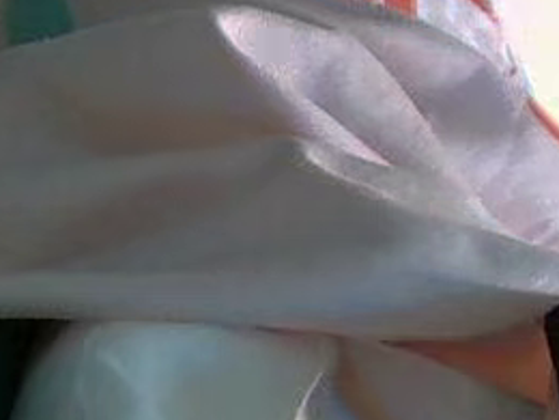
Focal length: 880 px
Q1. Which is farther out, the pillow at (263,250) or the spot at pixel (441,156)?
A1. spot at pixel (441,156)

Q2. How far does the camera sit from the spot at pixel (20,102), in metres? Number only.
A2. 0.105

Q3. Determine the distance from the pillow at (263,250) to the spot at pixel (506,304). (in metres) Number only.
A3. 0.026

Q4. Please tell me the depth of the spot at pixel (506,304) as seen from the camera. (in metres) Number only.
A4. 0.094

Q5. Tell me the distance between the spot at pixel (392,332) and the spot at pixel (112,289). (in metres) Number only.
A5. 0.032

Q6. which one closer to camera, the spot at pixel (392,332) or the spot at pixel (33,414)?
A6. spot at pixel (33,414)

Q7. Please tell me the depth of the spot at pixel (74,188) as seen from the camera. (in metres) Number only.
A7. 0.092

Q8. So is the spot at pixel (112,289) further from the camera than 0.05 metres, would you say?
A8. Yes

